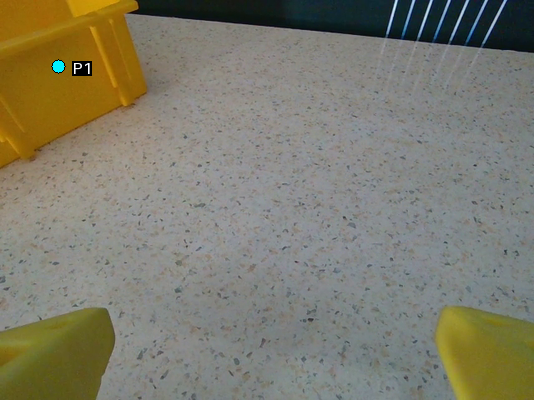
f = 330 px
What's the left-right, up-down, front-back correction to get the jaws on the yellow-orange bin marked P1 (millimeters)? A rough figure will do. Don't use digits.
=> one hundred fifty-one millimetres to the left, fifty-eight millimetres up and one hundred eighty millimetres forward
